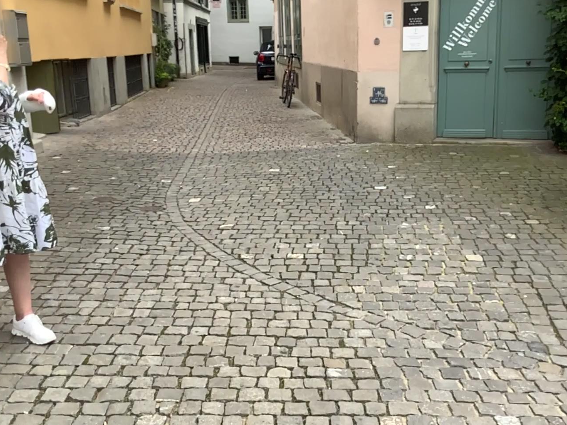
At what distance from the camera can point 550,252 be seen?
184 inches

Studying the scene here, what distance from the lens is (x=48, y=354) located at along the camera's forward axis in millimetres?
3208

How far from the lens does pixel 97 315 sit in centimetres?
368

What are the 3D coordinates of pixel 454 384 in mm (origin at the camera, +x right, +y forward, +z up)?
(733, 2977, -735)

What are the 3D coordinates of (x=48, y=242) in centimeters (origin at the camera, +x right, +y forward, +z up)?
(-107, 322, -14)

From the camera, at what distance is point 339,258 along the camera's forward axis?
4.64m

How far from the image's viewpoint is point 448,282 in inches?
165

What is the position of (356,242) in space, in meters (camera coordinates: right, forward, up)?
(0.52, 4.98, -0.21)

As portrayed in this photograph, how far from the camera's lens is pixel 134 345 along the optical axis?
333 cm

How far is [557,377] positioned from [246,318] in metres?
1.54

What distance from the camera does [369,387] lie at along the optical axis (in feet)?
9.66

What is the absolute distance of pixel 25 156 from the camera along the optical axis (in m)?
3.08

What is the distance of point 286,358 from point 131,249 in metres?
1.94

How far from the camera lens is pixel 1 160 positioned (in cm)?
299
